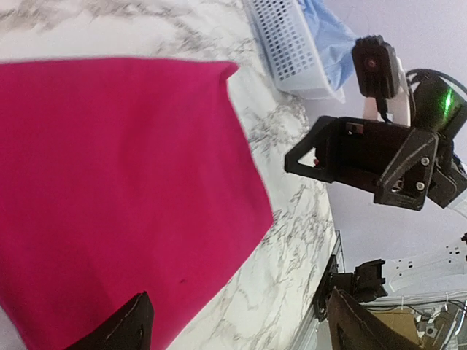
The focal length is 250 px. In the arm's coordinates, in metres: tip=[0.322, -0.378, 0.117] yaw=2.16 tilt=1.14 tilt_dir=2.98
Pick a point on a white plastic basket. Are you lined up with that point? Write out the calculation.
White plastic basket: pixel (290, 50)
Where the gripper would land if lowered straight down: (128, 285)
Gap right in the picture ≈ 0.231 m
Gap up in the picture ≈ 0.367 m
Picture right, in the arm's axes = (cos(yaw), sin(yaw)) = (cos(2.16), sin(2.16)) = (-0.556, 0.831)
Picture up, in the arm's axes = (-sin(yaw), cos(yaw)) = (-0.831, -0.556)
Move = gap right · picture right + gap up · picture up = 0.231 · (-0.556, 0.831) + 0.367 · (-0.831, -0.556) = (-0.433, -0.012) m
Goal = tip + move = (0.322, -0.378) + (-0.433, -0.012) = (-0.111, -0.390) m
Distance to move = √((-0.433)² + (-0.012)²) = 0.433 m
Lined up (within 0.02 m)? 0.433 ≥ 0.02, so no
